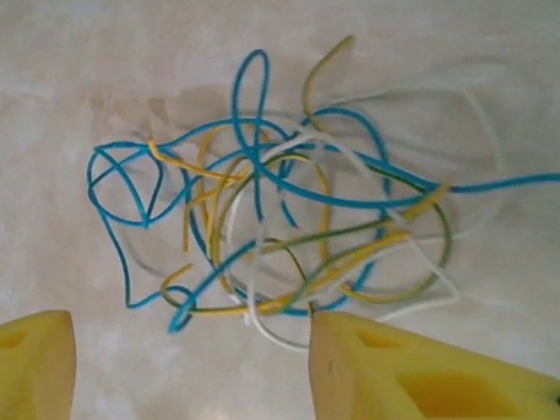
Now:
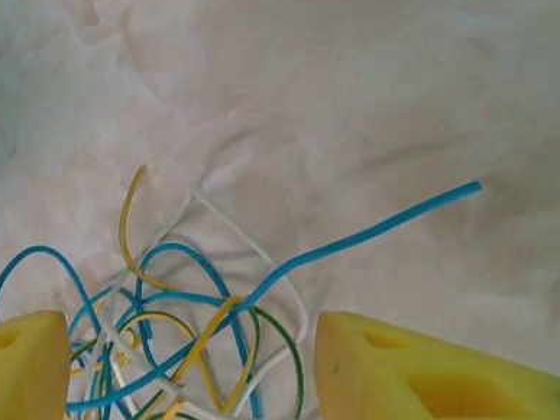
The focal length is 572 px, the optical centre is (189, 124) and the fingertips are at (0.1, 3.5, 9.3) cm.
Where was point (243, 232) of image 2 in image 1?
[440, 135]
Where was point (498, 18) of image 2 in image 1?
out of view
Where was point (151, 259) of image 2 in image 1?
[320, 116]
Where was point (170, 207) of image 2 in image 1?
[363, 83]
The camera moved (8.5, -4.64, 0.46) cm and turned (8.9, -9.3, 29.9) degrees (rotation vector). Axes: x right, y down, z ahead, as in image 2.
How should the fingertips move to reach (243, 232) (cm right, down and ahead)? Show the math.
In image 1: (440, 135)
Lens distortion: small
With the camera's turn undone = (440, 135) rotated by (-8.9, 9.3, -29.9) degrees = (547, 62)
Shift in x = 547 − 243 = 304 px
Pixels from centre = 547 − 189 = 358 px
Depth = (focal length × move right − pixels from centre × move ahead) / shift = (572 × 8.5 − 358 × 0.46) / 304 = (4862 − 164.68) / 304 = 4697.32 / 304 = 15.5 cm
Right of the camera = (x − centre x) × depth / focal length = (243 − 189) × 15.5 / 572 = 1.5 cm
Down from the camera = (y − centre y) × depth / focal length = (232 − 124) × 15.5 / 572 = 2.9 cm
From the fingertips = (right, down, depth) − fingertips = (1.5, 2.9, 15.5) − (0.1, 3.5, 9.3) = (1.4, -0.6, 6.2) cm
Between the fingers? no
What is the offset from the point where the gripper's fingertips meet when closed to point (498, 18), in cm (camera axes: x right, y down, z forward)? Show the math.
In image 1: out of view, so can't triangulate
Depth ≈ 10.3 cm
Right of the camera = (x − centre x) × depth / focal length = (498 − 189) × 10.3 / 572 = 5.6 cm
Down from the camera = (y − centre y) × depth / focal length = (18 − 124) × 10.3 / 572 = -1.9 cm
From the fingertips = (right, down, depth) − fingertips = (5.6, -1.9, 10.3) − (0.1, 3.5, 9.3) = (5.5, -5.4, 1.0) cm
Between the fingers? no
